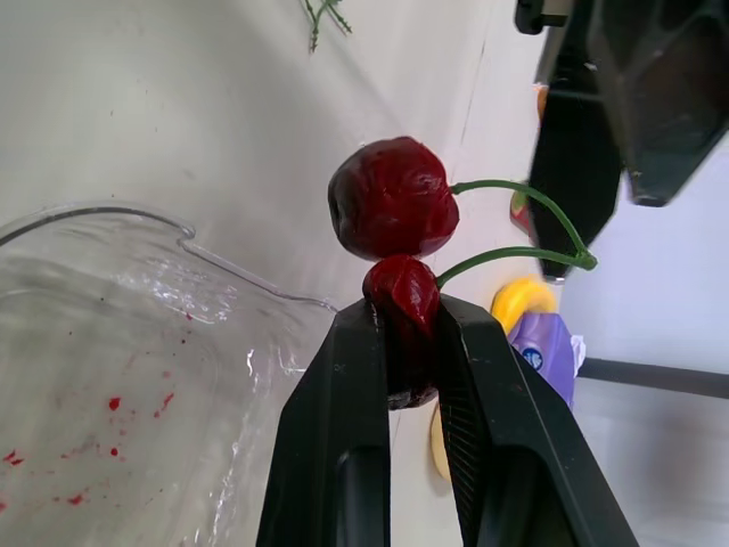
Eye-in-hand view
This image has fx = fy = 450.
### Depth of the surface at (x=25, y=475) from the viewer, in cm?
15.3 cm

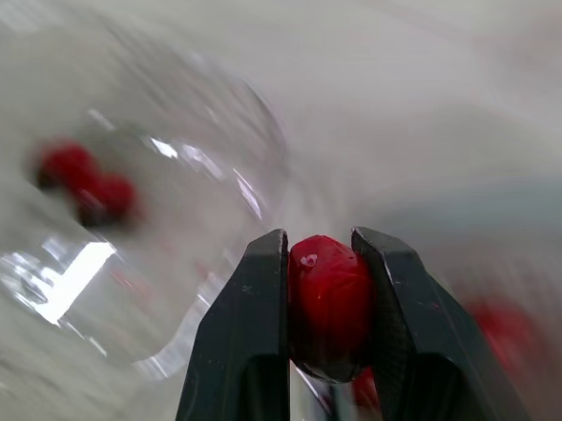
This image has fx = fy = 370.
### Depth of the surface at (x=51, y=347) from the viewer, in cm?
19.2 cm

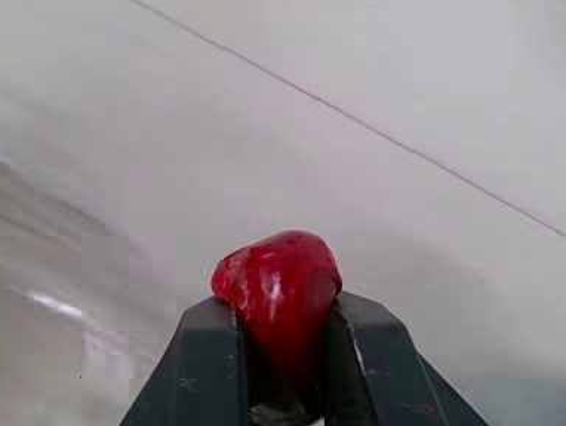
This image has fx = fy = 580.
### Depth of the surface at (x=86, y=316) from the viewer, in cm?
23.8 cm

